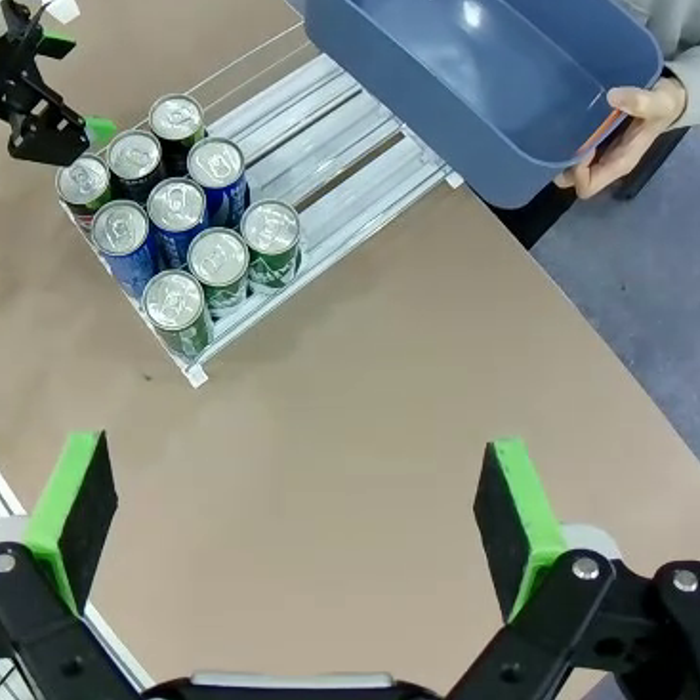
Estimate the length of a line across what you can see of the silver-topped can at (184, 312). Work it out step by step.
Physical span ≈ 4.6 cm
Opposite edges: (156, 329), (204, 301)
Span in pixels = √((204 − 156)² + (329 − 301)²) = 56 px
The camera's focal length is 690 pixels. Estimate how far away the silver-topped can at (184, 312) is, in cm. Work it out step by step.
Distance = focal length × physical span / span in pixels = 690 × 4.6 / 56 = 56.7 cm
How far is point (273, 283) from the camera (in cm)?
65.1
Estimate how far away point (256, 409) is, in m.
0.68
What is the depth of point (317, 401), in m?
0.68
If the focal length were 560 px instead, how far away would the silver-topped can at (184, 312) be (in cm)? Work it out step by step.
Distance = focal length × physical span / span in pixels = 560 × 4.6 / 56 = 46.0 cm
